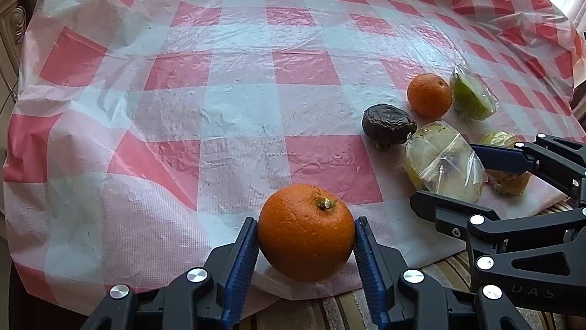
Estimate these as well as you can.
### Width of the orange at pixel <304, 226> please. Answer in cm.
Approx. 4.1 cm.

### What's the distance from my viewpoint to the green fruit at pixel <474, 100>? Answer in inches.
Approx. 8.1 in.

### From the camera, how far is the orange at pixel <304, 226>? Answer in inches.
Approx. 4.0 in.

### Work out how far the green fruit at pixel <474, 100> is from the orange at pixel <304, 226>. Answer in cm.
Approx. 20.2 cm.

